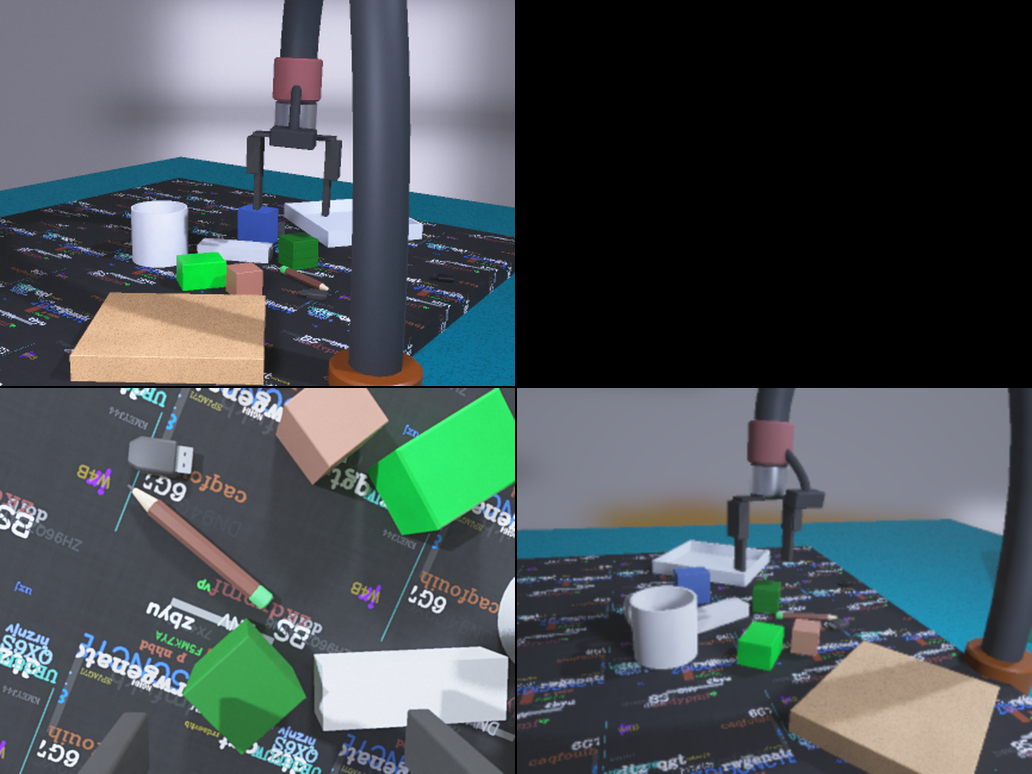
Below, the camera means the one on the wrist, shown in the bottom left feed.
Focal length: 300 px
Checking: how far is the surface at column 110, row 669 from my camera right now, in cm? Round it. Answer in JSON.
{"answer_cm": 18}
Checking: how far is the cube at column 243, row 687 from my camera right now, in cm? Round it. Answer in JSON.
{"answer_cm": 15}
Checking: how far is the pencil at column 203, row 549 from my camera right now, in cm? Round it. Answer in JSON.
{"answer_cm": 17}
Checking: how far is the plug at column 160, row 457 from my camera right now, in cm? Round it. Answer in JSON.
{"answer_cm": 17}
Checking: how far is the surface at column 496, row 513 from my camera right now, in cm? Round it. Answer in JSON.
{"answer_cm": 19}
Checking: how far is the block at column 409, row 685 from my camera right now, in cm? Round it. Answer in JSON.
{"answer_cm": 17}
